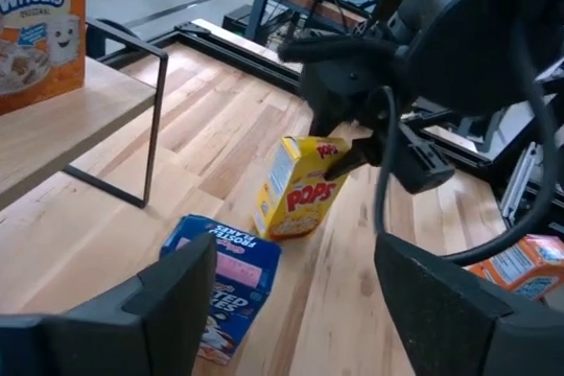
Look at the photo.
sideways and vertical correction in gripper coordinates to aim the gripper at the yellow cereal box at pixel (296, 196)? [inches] Right by 0.6 inches, down by 2.8 inches.
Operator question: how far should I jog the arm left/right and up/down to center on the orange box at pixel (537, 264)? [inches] Right by 9.9 inches, down by 4.9 inches.
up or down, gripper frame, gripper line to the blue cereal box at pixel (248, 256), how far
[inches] Down by 2.3 inches.
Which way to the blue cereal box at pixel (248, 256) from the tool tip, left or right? Left.
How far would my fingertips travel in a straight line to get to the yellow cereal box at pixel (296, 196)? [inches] Approximately 9.5 inches.
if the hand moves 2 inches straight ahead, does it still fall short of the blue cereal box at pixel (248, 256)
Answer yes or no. Yes.
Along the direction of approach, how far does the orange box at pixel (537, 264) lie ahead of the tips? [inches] Approximately 7.4 inches.
